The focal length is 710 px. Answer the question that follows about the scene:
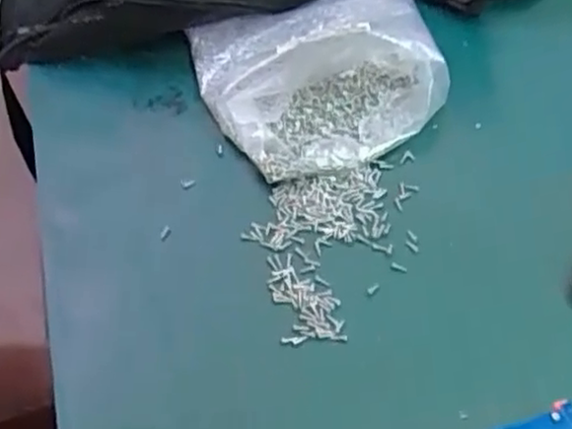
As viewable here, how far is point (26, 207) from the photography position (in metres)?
0.786

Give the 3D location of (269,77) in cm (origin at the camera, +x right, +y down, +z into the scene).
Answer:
(-1.0, -8.7, 44.6)

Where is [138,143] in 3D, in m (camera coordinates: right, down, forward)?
(-0.098, -0.048, 0.472)

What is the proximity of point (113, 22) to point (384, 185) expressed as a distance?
24.4 centimetres

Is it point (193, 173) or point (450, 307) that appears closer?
point (450, 307)

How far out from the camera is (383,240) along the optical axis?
0.390m

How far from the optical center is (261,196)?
0.418m

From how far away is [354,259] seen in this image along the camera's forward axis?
382mm

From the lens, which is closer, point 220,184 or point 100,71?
point 220,184

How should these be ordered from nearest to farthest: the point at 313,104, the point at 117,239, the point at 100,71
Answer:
the point at 117,239 → the point at 313,104 → the point at 100,71

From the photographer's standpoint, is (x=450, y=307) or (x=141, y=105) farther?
(x=141, y=105)

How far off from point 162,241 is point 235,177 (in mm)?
60

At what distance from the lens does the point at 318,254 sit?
38.7 centimetres

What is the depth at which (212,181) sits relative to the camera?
0.433 meters

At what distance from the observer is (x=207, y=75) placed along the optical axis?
48.9 centimetres

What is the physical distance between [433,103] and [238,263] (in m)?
0.160

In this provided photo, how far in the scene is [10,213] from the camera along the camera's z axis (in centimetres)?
79.7

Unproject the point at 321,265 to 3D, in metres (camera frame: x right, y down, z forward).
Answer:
(0.019, 0.027, 0.381)

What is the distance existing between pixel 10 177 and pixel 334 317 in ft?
1.659

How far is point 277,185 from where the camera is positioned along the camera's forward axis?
0.418 meters

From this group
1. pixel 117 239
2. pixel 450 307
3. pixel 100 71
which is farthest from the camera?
pixel 100 71

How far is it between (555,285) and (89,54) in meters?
0.373

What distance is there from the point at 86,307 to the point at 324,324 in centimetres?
13.8
